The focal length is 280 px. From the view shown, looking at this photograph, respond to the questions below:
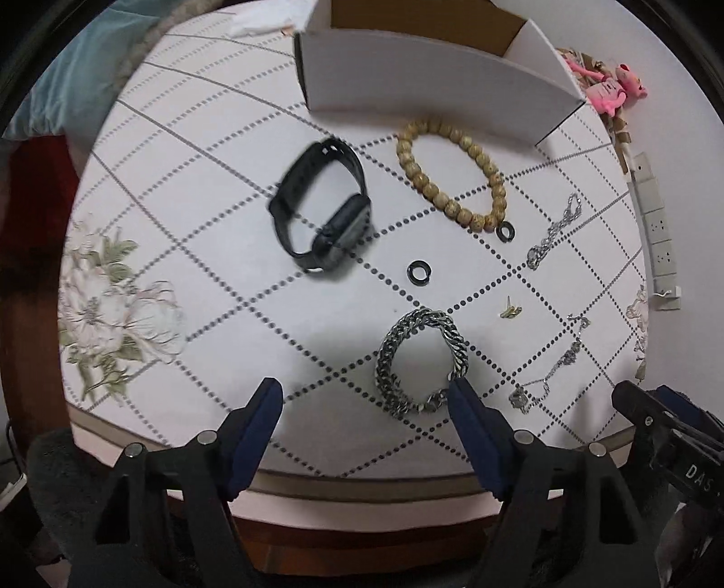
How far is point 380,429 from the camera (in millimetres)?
147

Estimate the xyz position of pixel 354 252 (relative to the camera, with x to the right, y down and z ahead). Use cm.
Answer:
(-0.5, -3.0, 15.1)

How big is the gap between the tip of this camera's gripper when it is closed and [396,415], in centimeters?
3.6

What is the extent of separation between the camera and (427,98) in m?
0.137

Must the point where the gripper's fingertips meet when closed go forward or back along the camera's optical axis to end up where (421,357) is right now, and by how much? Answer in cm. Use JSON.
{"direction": "forward", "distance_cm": 2.0}

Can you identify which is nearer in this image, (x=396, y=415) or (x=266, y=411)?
(x=266, y=411)

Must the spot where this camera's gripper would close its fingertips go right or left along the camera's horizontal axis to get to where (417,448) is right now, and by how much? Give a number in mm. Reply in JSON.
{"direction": "right", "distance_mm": 32}

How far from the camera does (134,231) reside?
140 millimetres

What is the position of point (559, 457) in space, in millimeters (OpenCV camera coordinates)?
(60, 46, 60)

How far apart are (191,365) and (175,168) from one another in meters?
0.136

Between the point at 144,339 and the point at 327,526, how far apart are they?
171 mm

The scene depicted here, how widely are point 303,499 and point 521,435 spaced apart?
0.448 feet

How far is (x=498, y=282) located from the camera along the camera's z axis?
0.157 m

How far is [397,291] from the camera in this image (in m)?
0.151

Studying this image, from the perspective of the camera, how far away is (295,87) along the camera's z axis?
154 millimetres

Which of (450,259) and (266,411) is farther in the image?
(450,259)

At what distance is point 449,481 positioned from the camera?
5.82 inches

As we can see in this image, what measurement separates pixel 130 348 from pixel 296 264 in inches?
5.14

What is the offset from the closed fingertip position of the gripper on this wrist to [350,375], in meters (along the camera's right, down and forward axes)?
(-0.007, 0.002, 0.017)

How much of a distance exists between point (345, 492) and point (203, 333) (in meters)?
0.128

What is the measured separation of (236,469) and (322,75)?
0.190m

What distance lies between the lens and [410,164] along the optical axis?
5.95 inches

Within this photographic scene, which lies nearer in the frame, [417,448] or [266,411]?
[266,411]

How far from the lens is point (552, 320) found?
0.159 meters

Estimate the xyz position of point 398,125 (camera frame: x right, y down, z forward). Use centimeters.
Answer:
(2.3, -12.4, 15.8)
